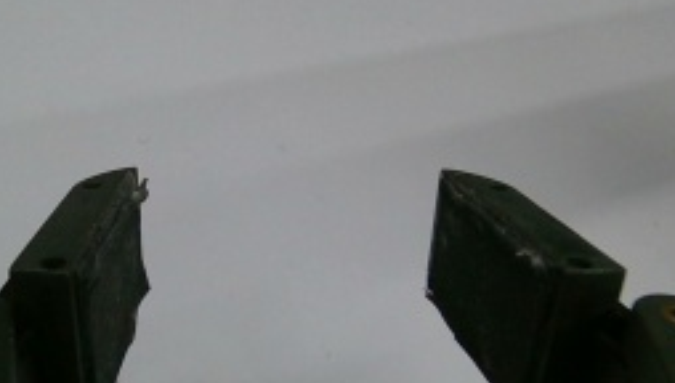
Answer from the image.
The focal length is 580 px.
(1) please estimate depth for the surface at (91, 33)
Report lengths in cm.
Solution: 31.1 cm
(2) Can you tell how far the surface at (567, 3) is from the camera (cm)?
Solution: 44.4 cm
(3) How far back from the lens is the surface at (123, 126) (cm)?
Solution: 25.9 cm
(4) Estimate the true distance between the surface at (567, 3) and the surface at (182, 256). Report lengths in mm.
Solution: 357 mm
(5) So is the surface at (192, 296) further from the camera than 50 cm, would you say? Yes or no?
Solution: no
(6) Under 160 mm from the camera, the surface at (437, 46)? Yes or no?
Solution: no
